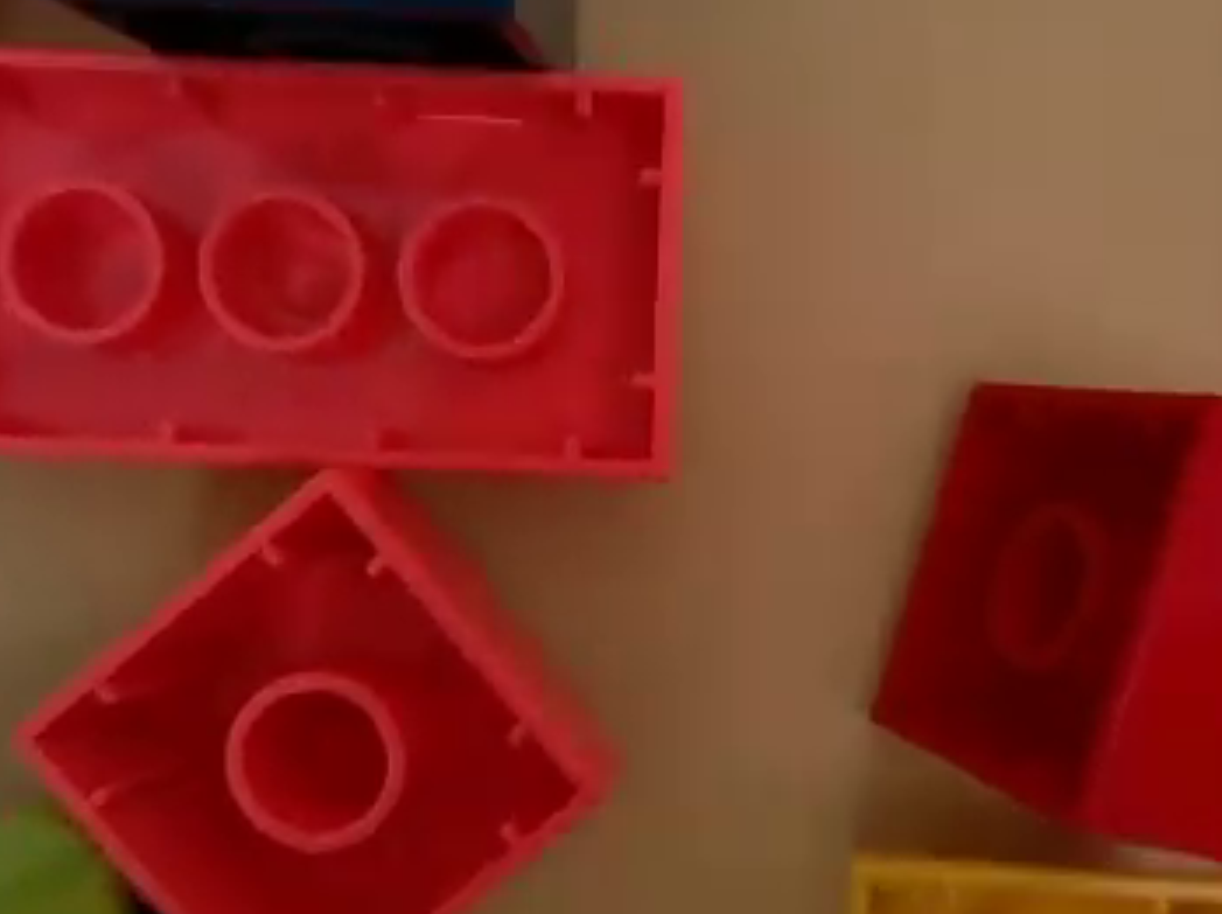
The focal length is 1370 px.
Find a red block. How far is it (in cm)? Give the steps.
Pixel: (155, 260)
Opposite edges: (263, 461), (280, 63)
Size in the image = sqrt((280 - 263)**2 + (461 - 63)**2) = 398 px
Actual size ~ 3.1 cm
Distance from the camera = focal length * actual size / size in the image = 1370 * 3.1 / 398 = 10.7 cm
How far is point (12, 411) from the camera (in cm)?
11.1
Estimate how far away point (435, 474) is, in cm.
12.4
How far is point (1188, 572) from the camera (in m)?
0.097
